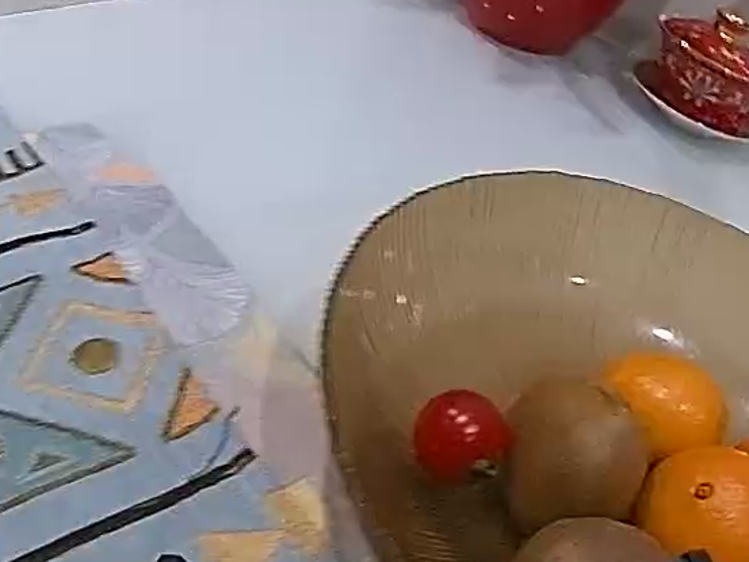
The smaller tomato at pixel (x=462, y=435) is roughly 0.03 m across.
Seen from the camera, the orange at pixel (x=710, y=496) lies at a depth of 0.27 m.
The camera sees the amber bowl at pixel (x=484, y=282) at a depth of 0.34 m.
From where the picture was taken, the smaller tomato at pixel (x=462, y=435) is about 0.28 m away.
